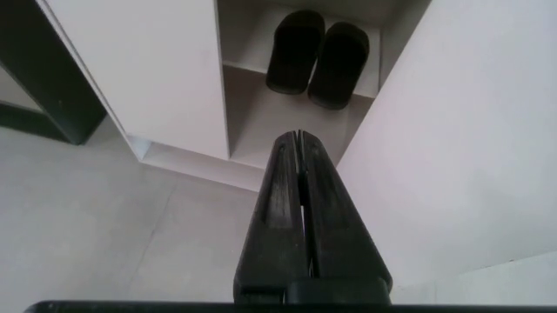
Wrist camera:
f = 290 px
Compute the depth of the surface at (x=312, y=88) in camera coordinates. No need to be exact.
Approximately 55 cm.
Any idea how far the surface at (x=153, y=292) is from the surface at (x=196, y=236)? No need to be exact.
Approximately 17 cm.
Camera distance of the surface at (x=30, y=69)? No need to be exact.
Approximately 65 cm.
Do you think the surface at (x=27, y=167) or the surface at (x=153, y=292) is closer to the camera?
The surface at (x=153, y=292).
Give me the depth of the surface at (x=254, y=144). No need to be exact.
Approximately 77 cm.
